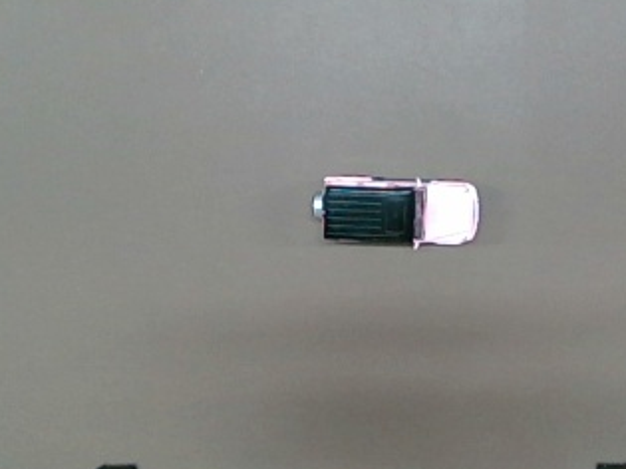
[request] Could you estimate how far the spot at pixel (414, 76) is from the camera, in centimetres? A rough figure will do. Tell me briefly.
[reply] I'd say 62 centimetres.
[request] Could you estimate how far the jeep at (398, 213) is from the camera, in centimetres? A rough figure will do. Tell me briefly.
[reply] I'd say 60 centimetres.
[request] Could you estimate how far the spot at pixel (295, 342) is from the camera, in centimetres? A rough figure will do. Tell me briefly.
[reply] I'd say 67 centimetres.
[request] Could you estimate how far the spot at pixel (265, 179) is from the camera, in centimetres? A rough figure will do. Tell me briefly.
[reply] I'd say 65 centimetres.
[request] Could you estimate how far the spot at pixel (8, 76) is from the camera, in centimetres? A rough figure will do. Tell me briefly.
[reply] I'd say 67 centimetres.
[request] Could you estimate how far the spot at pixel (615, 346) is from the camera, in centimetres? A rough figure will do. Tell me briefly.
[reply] I'd say 62 centimetres.
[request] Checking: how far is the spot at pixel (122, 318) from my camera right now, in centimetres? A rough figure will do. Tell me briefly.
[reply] Roughly 69 centimetres.
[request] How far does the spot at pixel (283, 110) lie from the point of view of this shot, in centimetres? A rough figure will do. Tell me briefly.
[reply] I'd say 64 centimetres.
